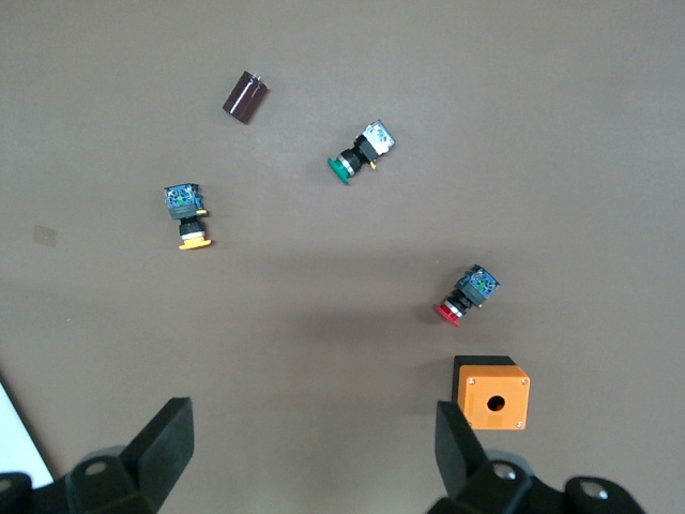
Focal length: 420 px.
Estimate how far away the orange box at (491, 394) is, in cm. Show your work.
True size ≈ 9.1 cm
Edge pixels: (491, 356), (491, 428)
Apparent size = 428 - 356 = 72 px
Distance from the camera = focal length * true size / apparent size = 420 * 9.1 / 72 = 53.1 cm
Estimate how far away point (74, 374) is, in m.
0.572
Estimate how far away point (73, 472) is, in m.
0.106
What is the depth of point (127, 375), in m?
0.571
